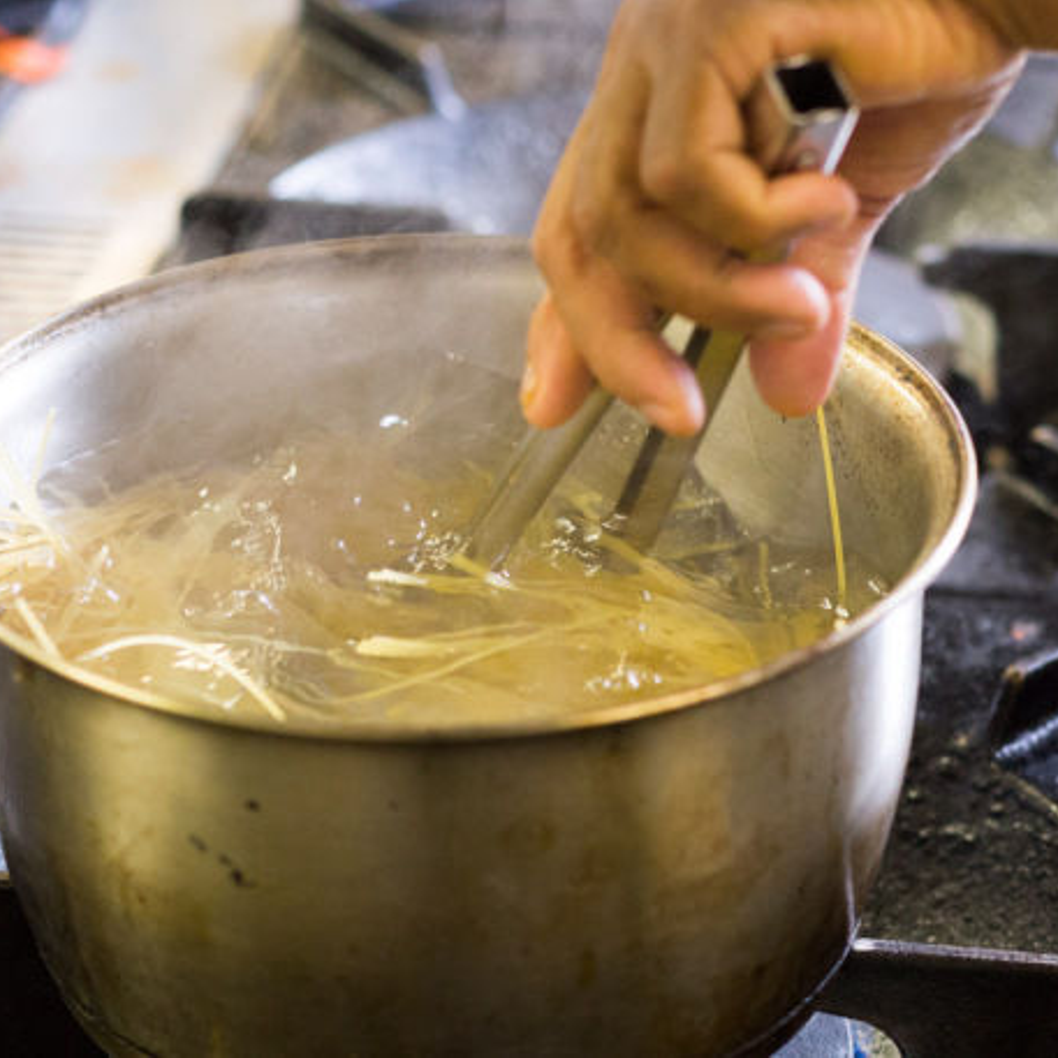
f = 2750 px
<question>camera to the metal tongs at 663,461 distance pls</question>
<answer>668 mm</answer>
